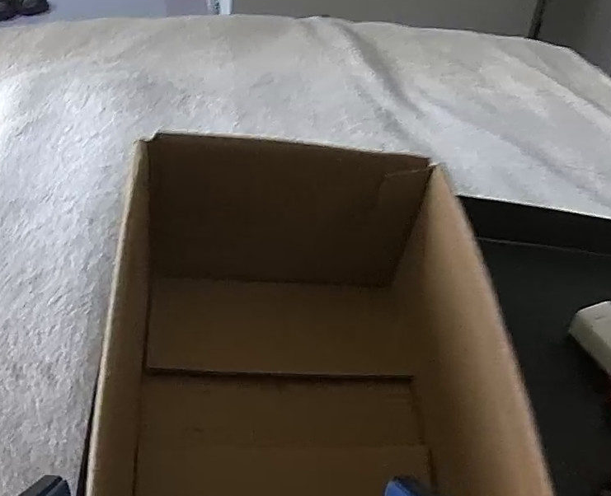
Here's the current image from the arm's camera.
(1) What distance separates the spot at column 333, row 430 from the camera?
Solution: Around 27.6 centimetres.
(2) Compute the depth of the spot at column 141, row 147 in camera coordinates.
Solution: Around 26.9 centimetres.
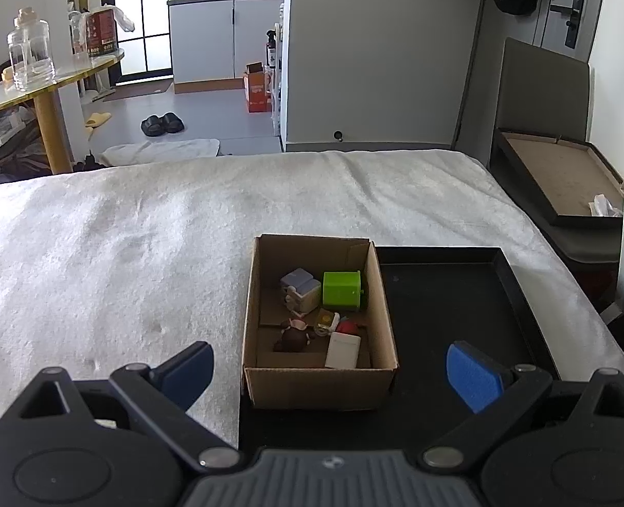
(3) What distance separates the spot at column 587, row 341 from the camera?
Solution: Around 45.2 centimetres.
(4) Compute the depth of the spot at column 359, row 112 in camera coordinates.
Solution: Around 170.3 centimetres.
